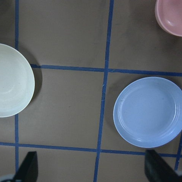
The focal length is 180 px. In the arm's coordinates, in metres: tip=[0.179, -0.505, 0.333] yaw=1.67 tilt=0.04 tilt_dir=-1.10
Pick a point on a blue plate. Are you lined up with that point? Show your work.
Blue plate: at (150, 112)
Going straight down, the gripper lands at: (85, 96)
Error right in the picture ≈ 0.183 m
Error up in the picture ≈ -0.049 m
Picture right, in the arm's axes = (cos(yaw), sin(yaw)) = (cos(1.67), sin(1.67)) = (-0.099, 0.995)
Picture up, in the arm's axes = (-sin(yaw), cos(yaw)) = (-0.995, -0.099)
Move = error right × picture right + error up × picture up = 0.183 × (-0.099, 0.995) + (-0.049) × (-0.995, -0.099) = (0.031, 0.187) m
Goal = tip + move = (0.179, -0.505) + (0.031, 0.187) = (0.210, -0.318) m
Distance to move = √(0.031² + 0.187²) = 0.190 m
Lined up (within 0.02 m)? 0.190 ≥ 0.02, so no
